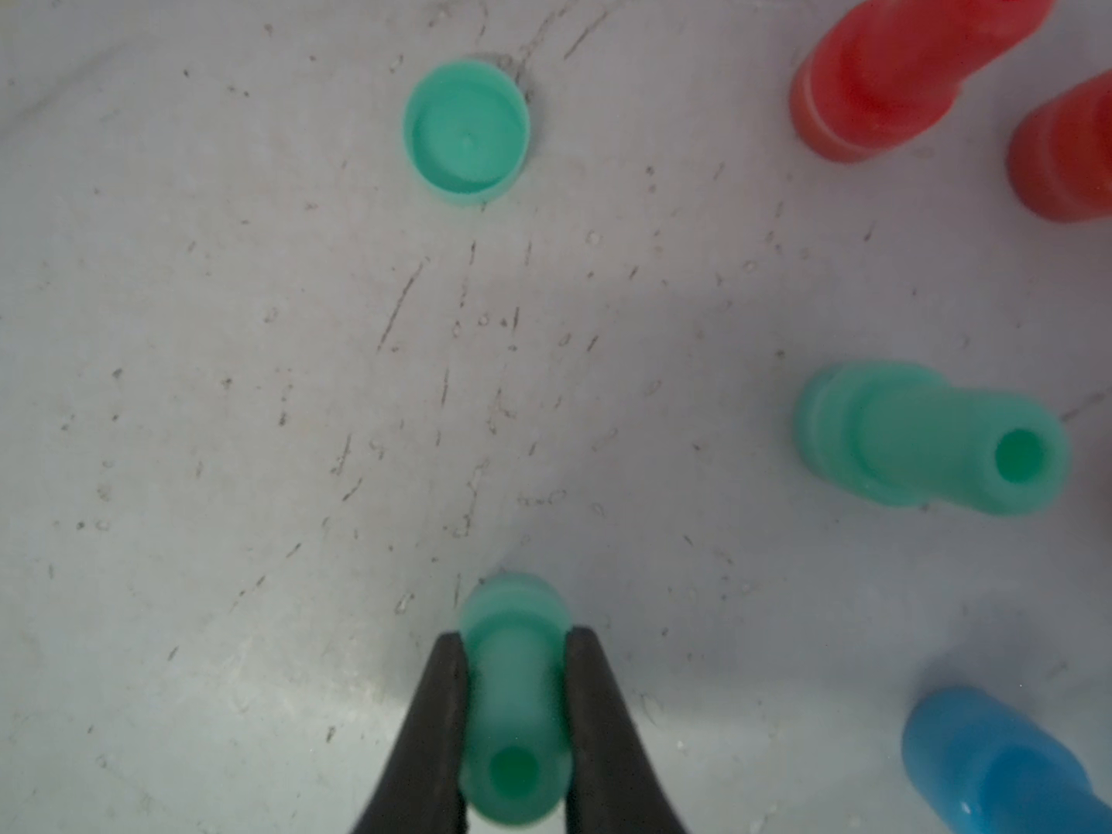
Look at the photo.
Planning a pinch grasp: is the cap at <467, 132> narrower than the 2 inches finger gap?
Answer:
yes
If you measured from the camera, would the green stamp at <511, 747> or the cap at <467, 132> be closer?
Answer:
the green stamp
If you measured straight from the cap at <467, 132> to the green stamp at <511, 747> with a ruler, what would you get (inches)?
Answer:
4.1 inches
